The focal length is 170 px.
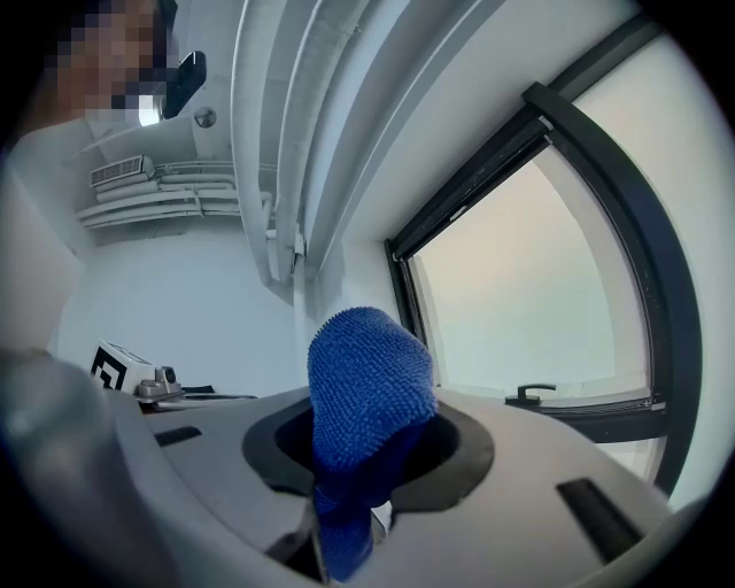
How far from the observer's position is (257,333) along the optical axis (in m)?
1.48

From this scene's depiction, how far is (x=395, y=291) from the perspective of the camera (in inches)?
35.15

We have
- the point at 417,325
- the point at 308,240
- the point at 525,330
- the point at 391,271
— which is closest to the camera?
the point at 525,330

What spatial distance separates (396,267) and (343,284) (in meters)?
0.30

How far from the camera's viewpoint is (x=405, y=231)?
866mm

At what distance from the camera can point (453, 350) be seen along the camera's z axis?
0.70 meters

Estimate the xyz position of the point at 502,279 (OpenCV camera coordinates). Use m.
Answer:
(0.460, -0.050, 0.510)

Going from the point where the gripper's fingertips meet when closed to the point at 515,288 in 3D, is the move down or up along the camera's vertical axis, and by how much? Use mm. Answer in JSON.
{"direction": "up", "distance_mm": 71}

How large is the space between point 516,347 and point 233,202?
95.67 inches

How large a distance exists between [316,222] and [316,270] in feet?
2.08

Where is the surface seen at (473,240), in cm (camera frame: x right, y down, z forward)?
(41.1, -21.0, 60.4)

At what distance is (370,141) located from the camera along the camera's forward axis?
60.2cm

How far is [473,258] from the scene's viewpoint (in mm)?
610

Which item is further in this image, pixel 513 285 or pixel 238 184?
pixel 238 184

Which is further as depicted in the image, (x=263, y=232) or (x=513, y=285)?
(x=263, y=232)

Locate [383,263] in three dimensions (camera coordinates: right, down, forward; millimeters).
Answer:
(77, -169, 941)

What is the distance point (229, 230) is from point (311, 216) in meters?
1.36

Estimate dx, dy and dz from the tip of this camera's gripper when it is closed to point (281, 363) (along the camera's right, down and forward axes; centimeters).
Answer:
(-82.0, 60.8, 137.8)

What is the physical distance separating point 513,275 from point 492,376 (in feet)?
1.22

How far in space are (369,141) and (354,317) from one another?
33.33 inches

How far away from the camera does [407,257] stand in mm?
874

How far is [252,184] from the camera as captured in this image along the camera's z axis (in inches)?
25.82

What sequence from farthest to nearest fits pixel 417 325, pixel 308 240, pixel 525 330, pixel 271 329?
pixel 271 329
pixel 308 240
pixel 417 325
pixel 525 330

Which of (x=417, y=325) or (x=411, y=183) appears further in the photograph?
(x=417, y=325)

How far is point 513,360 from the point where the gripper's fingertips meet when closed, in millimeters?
630

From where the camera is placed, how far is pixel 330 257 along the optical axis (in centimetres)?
117.5

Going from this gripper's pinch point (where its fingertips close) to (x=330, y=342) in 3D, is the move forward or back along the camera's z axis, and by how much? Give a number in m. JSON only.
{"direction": "back", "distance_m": 0.035}
